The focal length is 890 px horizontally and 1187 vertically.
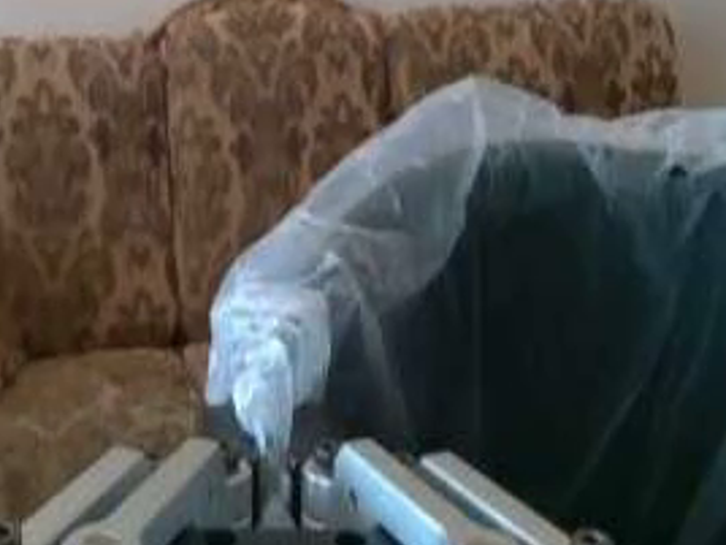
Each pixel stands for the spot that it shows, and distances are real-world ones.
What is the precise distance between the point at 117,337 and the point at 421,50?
86.6cm

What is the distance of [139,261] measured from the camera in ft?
6.07

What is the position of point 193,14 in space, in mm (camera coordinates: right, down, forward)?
(-393, -447, 1983)

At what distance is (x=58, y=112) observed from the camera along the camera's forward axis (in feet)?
5.90

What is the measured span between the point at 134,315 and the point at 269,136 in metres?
0.42

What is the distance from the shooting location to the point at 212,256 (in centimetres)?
190.6

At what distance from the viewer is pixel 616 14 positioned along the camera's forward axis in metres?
2.27

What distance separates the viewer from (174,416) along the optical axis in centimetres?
147.6

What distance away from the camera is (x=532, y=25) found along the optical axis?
2193mm

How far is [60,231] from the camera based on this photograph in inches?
70.37

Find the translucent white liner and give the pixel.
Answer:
(277, 348)

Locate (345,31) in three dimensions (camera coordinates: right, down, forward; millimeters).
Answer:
(-45, -424, 2052)

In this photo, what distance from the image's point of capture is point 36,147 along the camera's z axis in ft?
5.83

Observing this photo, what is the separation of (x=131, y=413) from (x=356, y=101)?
0.85 m
